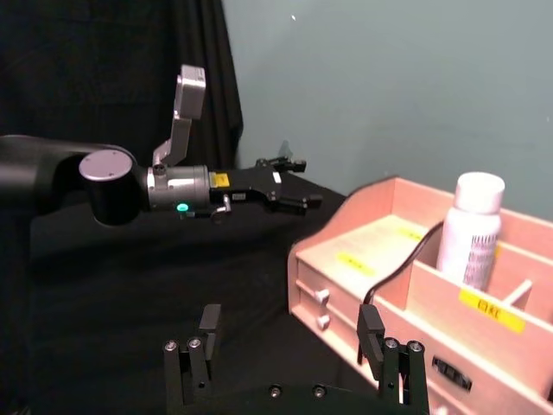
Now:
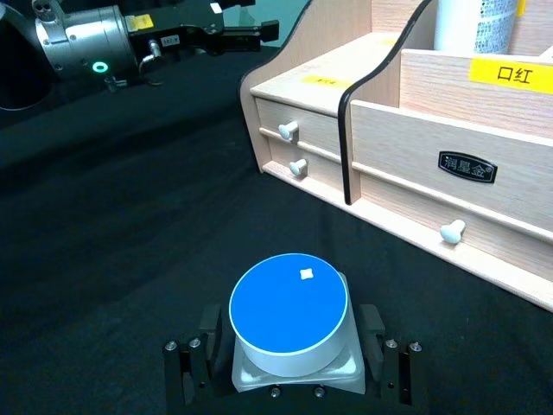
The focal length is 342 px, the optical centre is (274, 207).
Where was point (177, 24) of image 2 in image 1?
[247, 187]
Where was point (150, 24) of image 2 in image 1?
[227, 183]
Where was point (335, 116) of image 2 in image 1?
[360, 301]
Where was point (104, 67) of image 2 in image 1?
[185, 208]
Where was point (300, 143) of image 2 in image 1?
[328, 305]
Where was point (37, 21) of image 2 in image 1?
[149, 172]
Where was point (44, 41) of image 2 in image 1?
[150, 187]
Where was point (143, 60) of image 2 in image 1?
[217, 210]
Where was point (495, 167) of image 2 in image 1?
[471, 381]
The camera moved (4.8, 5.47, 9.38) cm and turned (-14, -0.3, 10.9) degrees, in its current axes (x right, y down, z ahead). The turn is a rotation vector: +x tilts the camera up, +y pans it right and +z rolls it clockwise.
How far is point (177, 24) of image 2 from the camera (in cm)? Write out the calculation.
Same point in image 1: (247, 187)
Lens distortion: small
Corrected for the turn = (247, 187) rotated by (14, 0.3, -10.9) degrees = (236, 106)
Disparity in y = 106 - 24 = 82 px
Pixels from centre = 106 - 207 = -101 px
Depth = (focal length · move down - pixels from centre · move ahead) / disparity = (342 · 5.47 - (-101) · 9.38) / 82 = (1870.74 - (-947.38)) / 82 = 2818.12 / 82 = 34.4 cm
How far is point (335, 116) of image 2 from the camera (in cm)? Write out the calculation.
Same point in image 1: (360, 301)
Lens distortion: small
Corrected for the turn = (360, 301) rotated by (14, 0.3, -10.9) degrees = (367, 198)
Disparity in y = 198 - 116 = 82 px
Pixels from centre = 198 - 207 = -9 px
Depth = (focal length · move down - pixels from centre · move ahead) / disparity = (342 · 5.47 - (-9) · 9.38) / 82 = (1870.74 - (-84.42)) / 82 = 1955.16 / 82 = 23.8 cm
